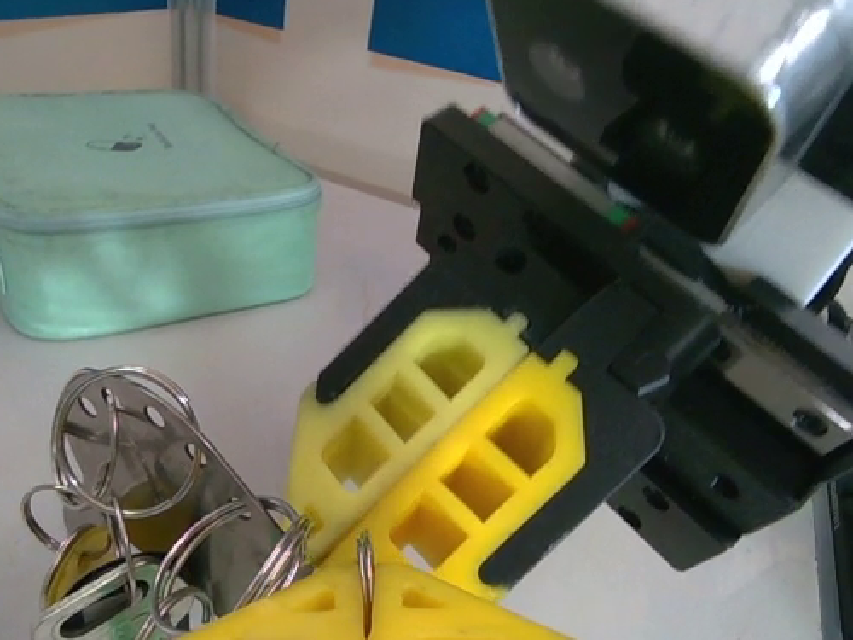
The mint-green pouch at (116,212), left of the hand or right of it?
Left

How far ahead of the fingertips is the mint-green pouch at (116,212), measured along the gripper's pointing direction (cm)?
About 32.5cm

